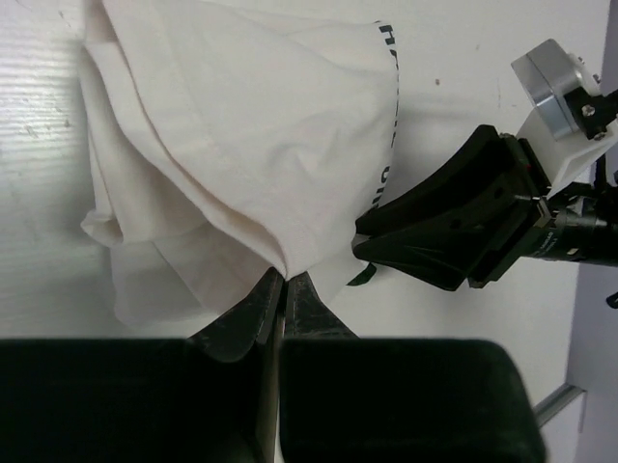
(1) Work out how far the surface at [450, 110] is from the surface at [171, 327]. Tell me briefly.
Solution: It comes to 32.3 cm.
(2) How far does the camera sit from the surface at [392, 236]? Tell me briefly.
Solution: About 27.5 cm from the camera.
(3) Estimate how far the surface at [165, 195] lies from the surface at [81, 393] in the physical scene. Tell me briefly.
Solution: 18.1 cm or so.
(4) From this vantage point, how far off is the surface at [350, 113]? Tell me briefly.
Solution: Somewhere near 22.9 cm.
